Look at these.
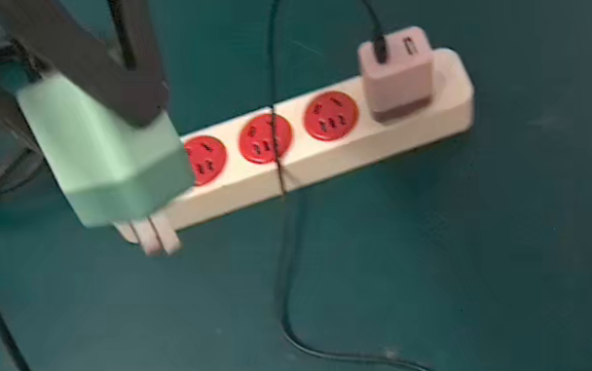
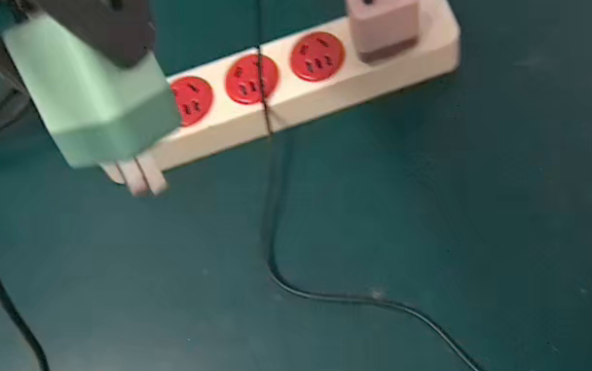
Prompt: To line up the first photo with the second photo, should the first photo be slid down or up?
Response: up

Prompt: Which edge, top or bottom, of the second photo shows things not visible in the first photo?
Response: bottom

